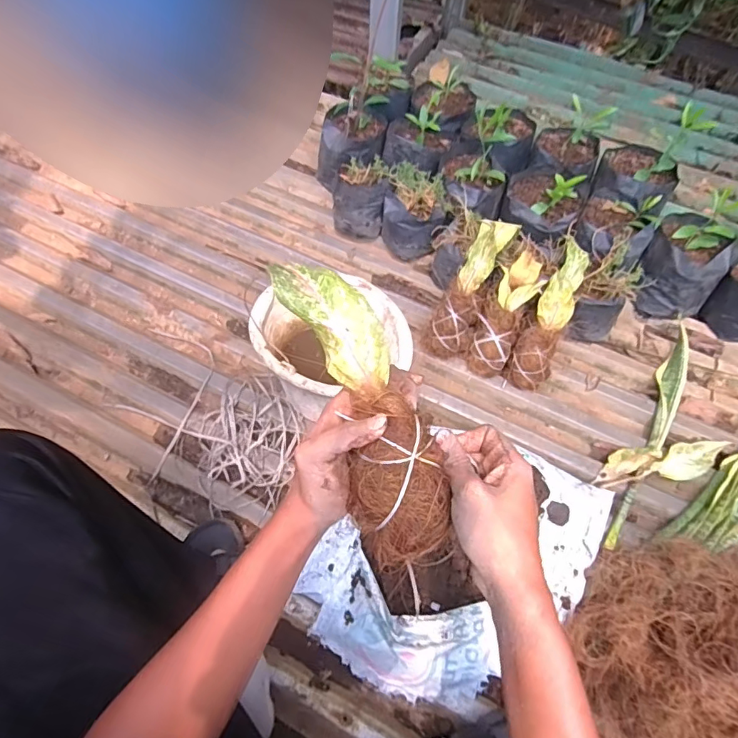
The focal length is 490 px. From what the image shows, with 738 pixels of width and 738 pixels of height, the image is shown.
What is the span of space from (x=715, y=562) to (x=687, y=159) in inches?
41.85

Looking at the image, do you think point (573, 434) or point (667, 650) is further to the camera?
point (573, 434)

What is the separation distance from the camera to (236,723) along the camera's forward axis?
0.478 meters

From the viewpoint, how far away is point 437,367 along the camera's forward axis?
0.943 metres

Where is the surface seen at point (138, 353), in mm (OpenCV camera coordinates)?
(-441, -30, 946)

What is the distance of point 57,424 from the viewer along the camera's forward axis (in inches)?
33.77

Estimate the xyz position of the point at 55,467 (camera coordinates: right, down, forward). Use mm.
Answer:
(-255, 80, 402)

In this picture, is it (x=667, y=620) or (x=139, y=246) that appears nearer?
(x=667, y=620)

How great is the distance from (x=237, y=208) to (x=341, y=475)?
0.937m

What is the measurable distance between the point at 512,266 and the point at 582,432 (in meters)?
0.322

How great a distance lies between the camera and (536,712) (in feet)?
1.045

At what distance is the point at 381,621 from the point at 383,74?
45.01 inches

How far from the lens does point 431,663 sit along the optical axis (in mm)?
629

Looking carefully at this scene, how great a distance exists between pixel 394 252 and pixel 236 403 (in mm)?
473

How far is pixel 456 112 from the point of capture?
3.694 ft

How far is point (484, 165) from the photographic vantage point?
40.80 inches

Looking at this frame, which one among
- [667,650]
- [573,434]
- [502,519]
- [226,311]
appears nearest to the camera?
[502,519]

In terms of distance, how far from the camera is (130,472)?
2.710 ft

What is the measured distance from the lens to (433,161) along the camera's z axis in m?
1.048

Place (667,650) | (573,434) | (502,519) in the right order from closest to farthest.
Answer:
(502,519) < (667,650) < (573,434)

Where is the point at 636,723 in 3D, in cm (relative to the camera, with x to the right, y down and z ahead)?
(30.7, 40.7, 56.9)

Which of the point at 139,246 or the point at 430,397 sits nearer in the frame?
the point at 430,397

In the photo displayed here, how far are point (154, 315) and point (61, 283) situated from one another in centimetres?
22.0
